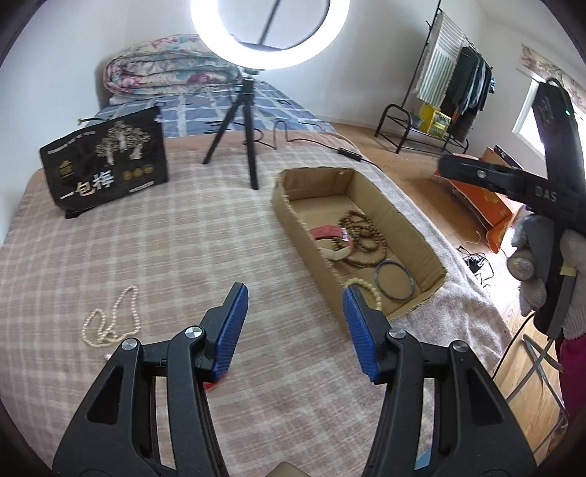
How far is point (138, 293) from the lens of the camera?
0.720 ft

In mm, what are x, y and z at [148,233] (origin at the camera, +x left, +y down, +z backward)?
(213, 4, -283)

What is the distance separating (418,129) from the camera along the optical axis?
1790 millimetres

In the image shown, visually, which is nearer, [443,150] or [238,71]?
[238,71]

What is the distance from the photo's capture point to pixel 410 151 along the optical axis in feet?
6.298

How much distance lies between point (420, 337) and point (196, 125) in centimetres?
76.8

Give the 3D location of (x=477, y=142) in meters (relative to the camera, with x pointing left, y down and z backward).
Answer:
(-2.379, -1.147, -2.035)

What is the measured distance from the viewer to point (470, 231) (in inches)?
45.91

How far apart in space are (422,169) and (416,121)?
494 mm

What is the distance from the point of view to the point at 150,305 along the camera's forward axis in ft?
0.706

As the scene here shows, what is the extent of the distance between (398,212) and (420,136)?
8.374 ft

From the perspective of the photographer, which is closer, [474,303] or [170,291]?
[170,291]

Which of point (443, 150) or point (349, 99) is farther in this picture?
point (443, 150)

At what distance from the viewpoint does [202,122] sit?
63.1 cm

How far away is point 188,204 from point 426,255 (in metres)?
0.387

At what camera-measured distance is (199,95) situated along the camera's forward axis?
86.1 centimetres

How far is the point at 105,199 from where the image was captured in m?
0.292

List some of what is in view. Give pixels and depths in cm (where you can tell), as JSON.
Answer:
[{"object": "bare plaid bedspread", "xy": [147, 250], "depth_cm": 26.4}, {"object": "white pearl necklace", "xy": [116, 319]}]
